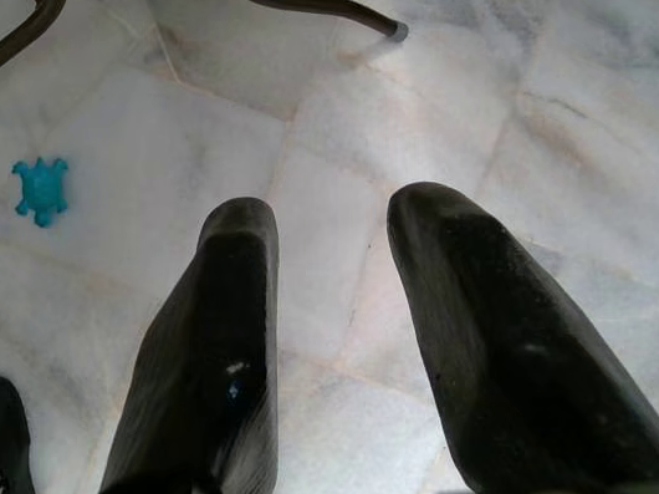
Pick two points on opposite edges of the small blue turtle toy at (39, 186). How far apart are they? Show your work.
Physical span ≈ 9.2 cm
Edges: (39, 157), (39, 227)
Span in pixels = 227 - 157 = 70 px
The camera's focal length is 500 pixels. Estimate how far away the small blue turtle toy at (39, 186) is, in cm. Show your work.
Depth = focal length * physical span / span in pixels = 500 * 9.2 / 70 = 65.7 cm
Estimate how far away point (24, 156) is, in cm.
67.6
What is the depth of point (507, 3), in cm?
74.0
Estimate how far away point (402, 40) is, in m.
0.72
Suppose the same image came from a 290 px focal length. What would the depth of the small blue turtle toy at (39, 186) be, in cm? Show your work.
Depth = focal length * physical span / span in pixels = 290 * 9.2 / 70 = 38.1 cm
